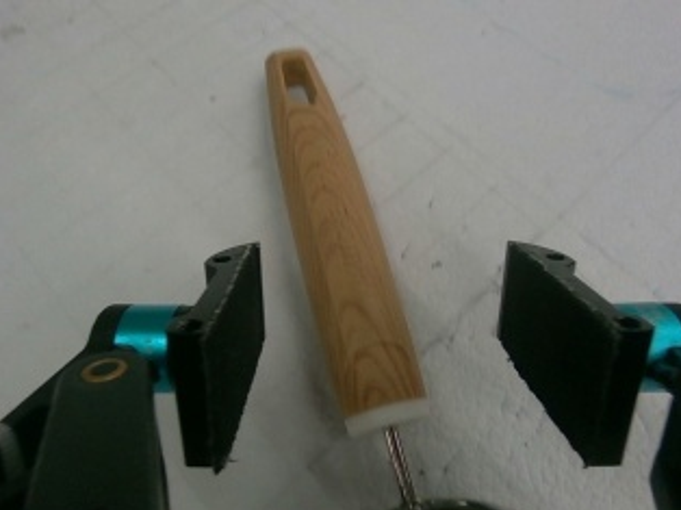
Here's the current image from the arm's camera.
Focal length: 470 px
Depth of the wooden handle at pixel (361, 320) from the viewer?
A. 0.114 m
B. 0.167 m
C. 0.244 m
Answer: A
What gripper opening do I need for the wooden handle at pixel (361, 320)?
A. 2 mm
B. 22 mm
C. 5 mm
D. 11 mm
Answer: B
